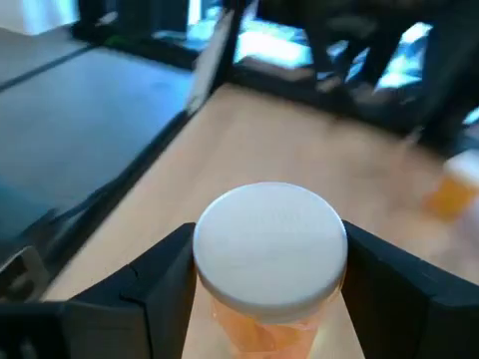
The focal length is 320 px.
**Question:** Compared to 0.9 inches, is the white cap located at x=271, y=242 wider?
**Answer:** yes

**Question:** What distance separates the white cap located at x=271, y=242 from the camera?
**Answer:** 3.6 inches

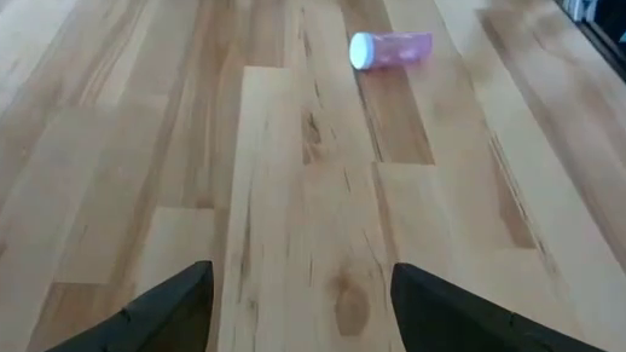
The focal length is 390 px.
**Question:** Compared to 0.4 inches, is the small pink bottle located at x=394, y=48 wider?
**Answer:** yes

**Question:** What distance separates the small pink bottle located at x=394, y=48 from the camera?
**Answer:** 12.2 inches

